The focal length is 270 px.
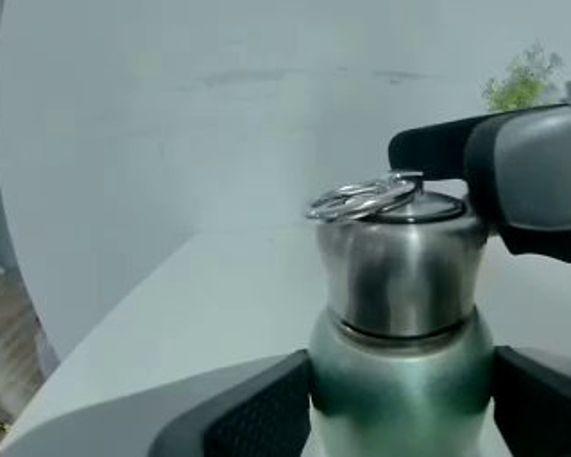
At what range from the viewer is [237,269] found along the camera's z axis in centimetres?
40.3

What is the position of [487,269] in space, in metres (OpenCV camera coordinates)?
(0.265, 0.060, 0.290)

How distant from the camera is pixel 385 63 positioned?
42.3 cm

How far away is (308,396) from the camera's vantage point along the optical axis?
104 mm

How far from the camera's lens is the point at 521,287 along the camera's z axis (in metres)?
0.236

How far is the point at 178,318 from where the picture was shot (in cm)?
30.9

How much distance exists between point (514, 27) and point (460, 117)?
0.251 metres

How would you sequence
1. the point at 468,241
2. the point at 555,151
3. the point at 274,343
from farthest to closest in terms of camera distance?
1. the point at 274,343
2. the point at 468,241
3. the point at 555,151

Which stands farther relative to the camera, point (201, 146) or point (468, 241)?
point (201, 146)

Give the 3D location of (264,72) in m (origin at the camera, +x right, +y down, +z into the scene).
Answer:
(-0.053, -0.277, 0.468)

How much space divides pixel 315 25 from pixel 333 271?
0.507 meters

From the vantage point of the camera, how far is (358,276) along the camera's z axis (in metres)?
0.079

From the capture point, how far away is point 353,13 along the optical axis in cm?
40.7

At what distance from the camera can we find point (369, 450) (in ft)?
0.288

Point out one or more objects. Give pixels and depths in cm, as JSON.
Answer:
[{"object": "steel lid", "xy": [400, 269], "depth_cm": 7.1}, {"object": "small green bottle", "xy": [400, 413], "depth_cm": 7.7}]

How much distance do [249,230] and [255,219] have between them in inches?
0.94

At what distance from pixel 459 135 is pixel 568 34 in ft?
2.314

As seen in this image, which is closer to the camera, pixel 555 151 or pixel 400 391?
pixel 555 151
